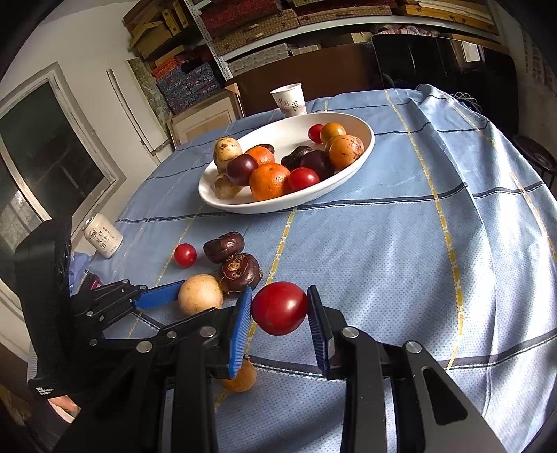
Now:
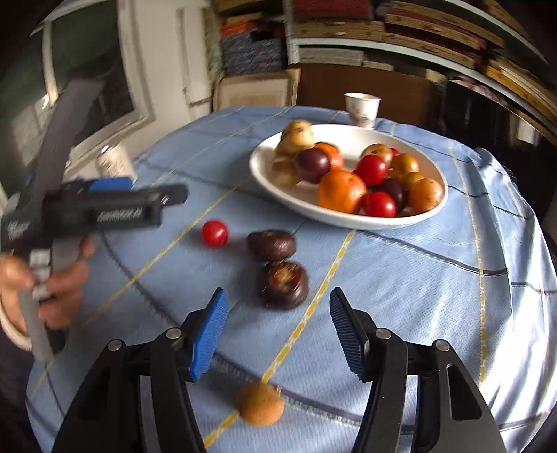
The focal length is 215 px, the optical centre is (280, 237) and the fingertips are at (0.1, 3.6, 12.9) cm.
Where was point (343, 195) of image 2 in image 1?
[267, 184]
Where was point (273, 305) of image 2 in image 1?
[232, 292]
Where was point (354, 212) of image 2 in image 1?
[282, 194]
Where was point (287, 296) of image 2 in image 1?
[240, 281]
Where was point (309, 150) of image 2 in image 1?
[234, 160]
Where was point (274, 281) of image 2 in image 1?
[227, 273]
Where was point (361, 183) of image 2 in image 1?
[281, 168]
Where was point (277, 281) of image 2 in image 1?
[230, 273]
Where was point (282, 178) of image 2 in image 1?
[224, 191]
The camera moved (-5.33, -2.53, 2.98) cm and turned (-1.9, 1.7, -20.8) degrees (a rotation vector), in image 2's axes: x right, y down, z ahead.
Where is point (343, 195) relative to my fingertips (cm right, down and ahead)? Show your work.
Same point in image 1: (267, 184)
Lens distortion: small
With the camera's turn undone = (267, 184) rotated by (1.9, -1.7, 20.8) degrees = (282, 174)
Disparity in x = 282 − 343 = -61 px
Pixels from centre = 282 − 280 = 2 px
Depth = (focal length × move right − pixels from centre × move ahead) ÷ disparity = (215 × (-5.33) − 2 × 2.98) ÷ (-61) = (-1145.95 − 5.96) ÷ (-61) = -1151.91 ÷ (-61) = 18.9 cm
Right of the camera ≈ 5.8 cm
Down from the camera ≈ -3.9 cm
From the fingertips = (right, down, depth) − fingertips = (5.8, -3.9, 18.9) − (0.1, 3.6, 12.9) = (5.7, -7.5, 6.0) cm
Between the fingers? no
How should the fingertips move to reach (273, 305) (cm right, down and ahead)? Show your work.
Same point in image 1: (232, 292)
Lens distortion: small
With the camera's turn undone = (232, 292) rotated by (1.9, -1.7, 20.8) degrees = (211, 263)
Disparity in x = 211 − 273 = -62 px
Pixels from centre = 211 − 280 = -69 px
Depth = (focal length × move right − pixels from centre × move ahead) ÷ disparity = (215 × (-5.33) − (-69) × 2.98) ÷ (-62) = (-1145.95 − (-205.62)) ÷ (-62) = -940.33 ÷ (-62) = 15.2 cm
Right of the camera = (x − centre x) × depth ÷ focal length = (273 − 280) × 15.2 ÷ 215 = -0.5 cm
Down from the camera = (y − centre y) × depth ÷ focal length = (305 − 237) × 15.2 ÷ 215 = 4.8 cm
From the fingertips = (right, down, depth) − fingertips = (-0.5, 4.8, 15.2) − (0.1, 3.6, 12.9) = (-0.6, 1.2, 2.3) cm
Between the fingers? no
